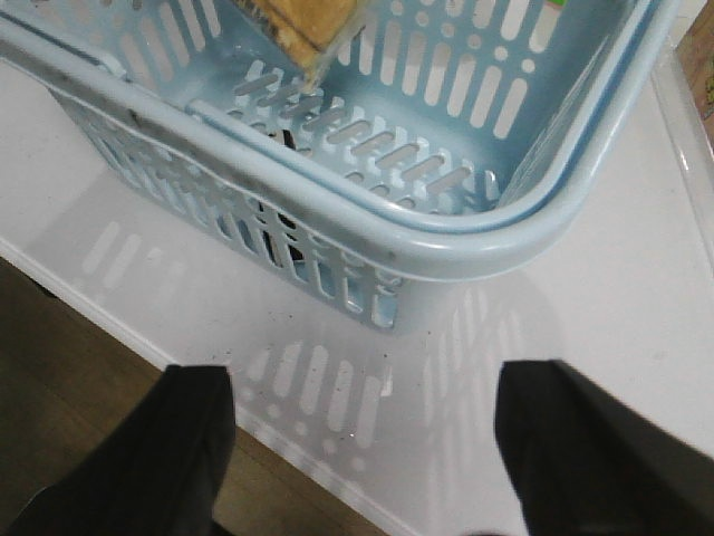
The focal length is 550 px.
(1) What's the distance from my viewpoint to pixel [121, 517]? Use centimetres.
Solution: 7.0 centimetres
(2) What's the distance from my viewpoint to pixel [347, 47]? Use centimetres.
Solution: 42.3 centimetres
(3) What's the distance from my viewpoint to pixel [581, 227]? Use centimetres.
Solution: 40.4 centimetres
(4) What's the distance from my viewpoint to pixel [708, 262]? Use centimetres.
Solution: 39.4 centimetres
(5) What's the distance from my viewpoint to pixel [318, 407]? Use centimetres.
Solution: 33.7 centimetres
